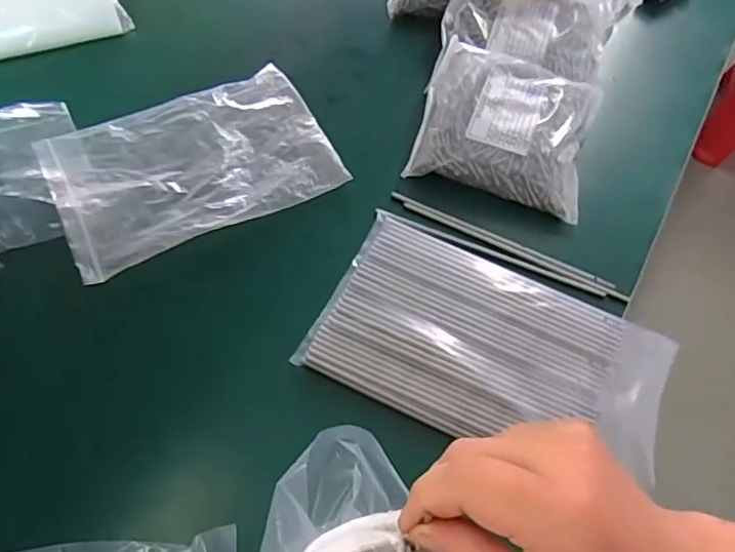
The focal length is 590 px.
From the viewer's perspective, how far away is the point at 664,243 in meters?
1.835

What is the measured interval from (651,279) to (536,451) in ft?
6.145

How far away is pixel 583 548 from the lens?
0.198 metres

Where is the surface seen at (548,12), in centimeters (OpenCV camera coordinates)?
(21.5, -31.2, 70.1)

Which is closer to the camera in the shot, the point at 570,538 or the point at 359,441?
the point at 570,538

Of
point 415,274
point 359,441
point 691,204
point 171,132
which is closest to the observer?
point 359,441

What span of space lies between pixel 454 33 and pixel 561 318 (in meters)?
0.365

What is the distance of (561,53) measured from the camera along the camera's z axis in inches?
27.25

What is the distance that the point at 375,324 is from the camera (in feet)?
1.851

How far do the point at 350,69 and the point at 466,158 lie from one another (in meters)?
0.209

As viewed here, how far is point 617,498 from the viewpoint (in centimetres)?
20.7

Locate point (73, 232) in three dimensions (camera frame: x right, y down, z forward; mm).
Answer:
(-291, -43, 584)

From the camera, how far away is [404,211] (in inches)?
24.96

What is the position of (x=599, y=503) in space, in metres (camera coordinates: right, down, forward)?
(0.079, 0.077, 0.201)

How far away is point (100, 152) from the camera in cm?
64.6

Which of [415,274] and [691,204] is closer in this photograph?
[415,274]

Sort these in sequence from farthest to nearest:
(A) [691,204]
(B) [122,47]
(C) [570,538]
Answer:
(A) [691,204], (B) [122,47], (C) [570,538]

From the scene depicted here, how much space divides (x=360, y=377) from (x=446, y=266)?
145 millimetres

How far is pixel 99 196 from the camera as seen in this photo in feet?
1.983

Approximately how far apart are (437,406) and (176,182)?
0.360 m

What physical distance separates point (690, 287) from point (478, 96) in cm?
149.4

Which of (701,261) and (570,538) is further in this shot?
(701,261)

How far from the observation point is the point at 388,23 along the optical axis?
761mm
